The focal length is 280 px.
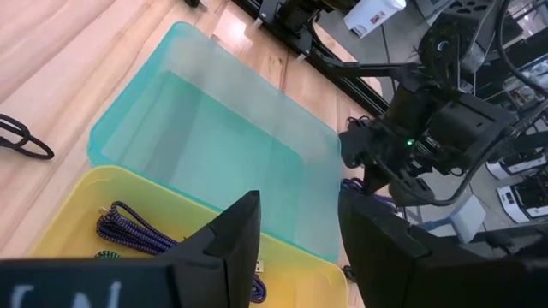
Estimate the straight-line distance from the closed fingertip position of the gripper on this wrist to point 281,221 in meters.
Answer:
0.25

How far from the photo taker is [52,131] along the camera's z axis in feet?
0.77

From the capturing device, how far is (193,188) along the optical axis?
29.4 cm

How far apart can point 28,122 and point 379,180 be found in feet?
1.35

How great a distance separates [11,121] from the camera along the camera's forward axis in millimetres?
200

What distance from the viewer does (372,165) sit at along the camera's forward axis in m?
0.40

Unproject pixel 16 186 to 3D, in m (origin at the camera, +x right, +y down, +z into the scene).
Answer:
(-0.194, 0.022, 0.205)

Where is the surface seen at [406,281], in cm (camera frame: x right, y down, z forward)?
(3.0, 2.8, 6.2)

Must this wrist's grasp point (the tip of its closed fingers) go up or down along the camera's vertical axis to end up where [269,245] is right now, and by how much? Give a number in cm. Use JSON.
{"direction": "down", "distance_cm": 6.4}

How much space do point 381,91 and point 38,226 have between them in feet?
2.37

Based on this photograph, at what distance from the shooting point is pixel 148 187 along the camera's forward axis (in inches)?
7.94

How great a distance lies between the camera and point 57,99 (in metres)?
0.25

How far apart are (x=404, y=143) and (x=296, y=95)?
20.6cm

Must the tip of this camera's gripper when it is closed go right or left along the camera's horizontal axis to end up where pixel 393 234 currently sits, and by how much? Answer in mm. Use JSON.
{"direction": "right", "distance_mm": 19}

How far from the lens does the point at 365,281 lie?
0.08 m

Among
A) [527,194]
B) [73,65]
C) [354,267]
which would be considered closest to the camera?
[354,267]

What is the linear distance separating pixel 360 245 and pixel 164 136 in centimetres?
26.3

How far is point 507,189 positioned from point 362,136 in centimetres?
471.5

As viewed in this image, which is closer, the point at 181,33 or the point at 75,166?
the point at 75,166

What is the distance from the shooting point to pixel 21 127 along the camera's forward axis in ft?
0.67

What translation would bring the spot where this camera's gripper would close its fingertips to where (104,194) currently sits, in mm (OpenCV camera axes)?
(-139, 9, 96)

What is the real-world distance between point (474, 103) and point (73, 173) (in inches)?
16.22

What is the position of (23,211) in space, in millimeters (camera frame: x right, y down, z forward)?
(-186, 41, 202)

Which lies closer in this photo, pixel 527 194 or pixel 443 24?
pixel 443 24

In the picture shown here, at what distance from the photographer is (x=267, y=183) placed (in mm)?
365

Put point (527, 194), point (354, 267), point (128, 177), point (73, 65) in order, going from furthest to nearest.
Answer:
1. point (527, 194)
2. point (73, 65)
3. point (128, 177)
4. point (354, 267)

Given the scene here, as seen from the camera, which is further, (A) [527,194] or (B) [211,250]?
(A) [527,194]
